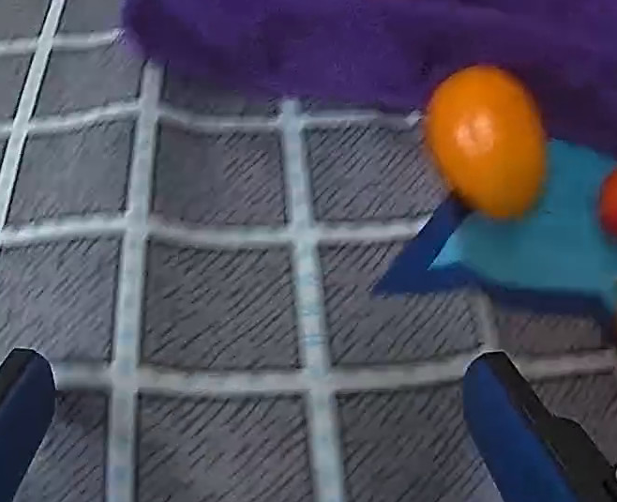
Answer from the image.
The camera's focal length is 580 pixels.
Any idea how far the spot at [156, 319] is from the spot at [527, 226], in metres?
0.101 metres
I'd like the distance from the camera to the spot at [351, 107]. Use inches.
6.7 inches
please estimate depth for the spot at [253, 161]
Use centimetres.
15.8 centimetres
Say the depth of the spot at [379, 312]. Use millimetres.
137 millimetres
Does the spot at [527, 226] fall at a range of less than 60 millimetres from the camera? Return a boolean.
False
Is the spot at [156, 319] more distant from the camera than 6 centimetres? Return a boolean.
True
